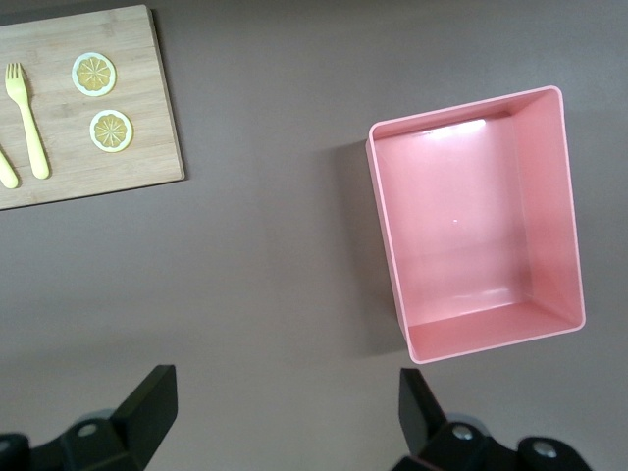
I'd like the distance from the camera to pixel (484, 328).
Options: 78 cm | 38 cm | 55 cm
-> 55 cm
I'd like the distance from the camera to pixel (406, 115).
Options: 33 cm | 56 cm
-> 56 cm
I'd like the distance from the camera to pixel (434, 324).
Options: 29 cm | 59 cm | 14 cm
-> 59 cm
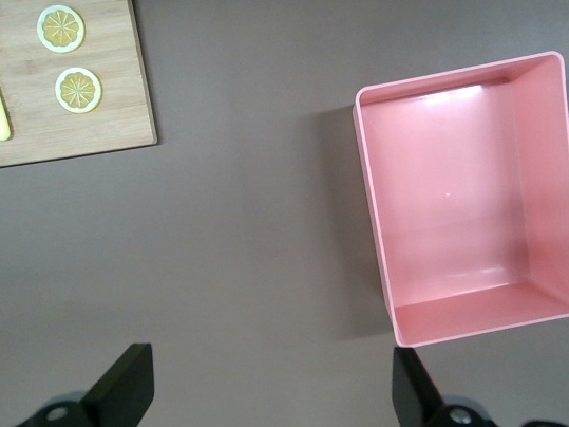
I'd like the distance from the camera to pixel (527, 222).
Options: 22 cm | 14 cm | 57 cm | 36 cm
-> 57 cm
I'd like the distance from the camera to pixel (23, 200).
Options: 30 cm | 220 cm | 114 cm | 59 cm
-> 59 cm
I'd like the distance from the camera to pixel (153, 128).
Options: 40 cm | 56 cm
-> 56 cm
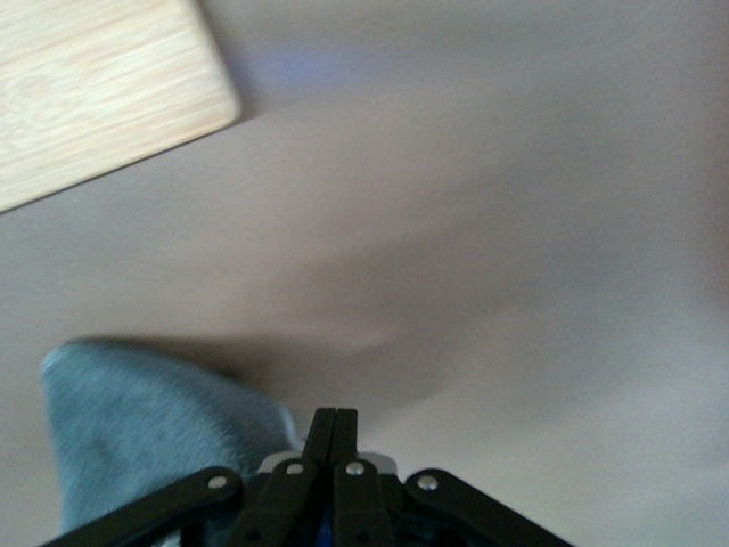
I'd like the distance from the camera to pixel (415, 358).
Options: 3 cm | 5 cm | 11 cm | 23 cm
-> 23 cm
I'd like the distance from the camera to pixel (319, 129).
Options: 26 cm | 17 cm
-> 17 cm
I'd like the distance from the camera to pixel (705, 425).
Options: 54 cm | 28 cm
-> 28 cm
